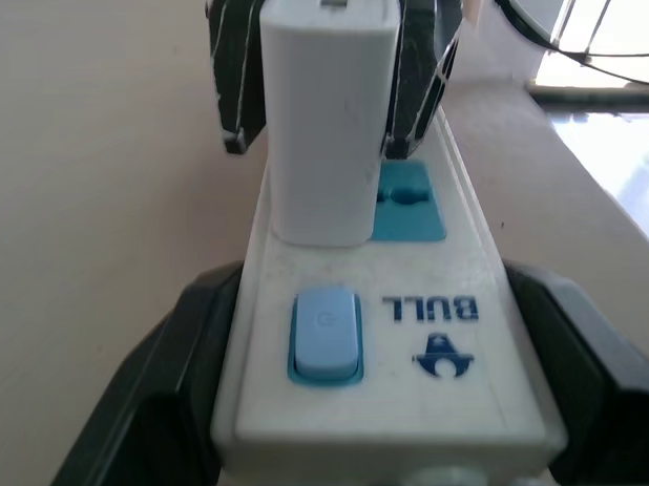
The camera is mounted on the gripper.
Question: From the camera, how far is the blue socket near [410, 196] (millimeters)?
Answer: 105 millimeters

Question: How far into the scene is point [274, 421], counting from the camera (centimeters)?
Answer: 6.5 centimeters

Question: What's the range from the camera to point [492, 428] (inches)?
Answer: 2.5 inches

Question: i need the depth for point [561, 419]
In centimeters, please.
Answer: 6.5 centimeters

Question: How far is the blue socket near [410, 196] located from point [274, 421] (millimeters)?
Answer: 64 millimeters

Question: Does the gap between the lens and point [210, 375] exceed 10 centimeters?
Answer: No

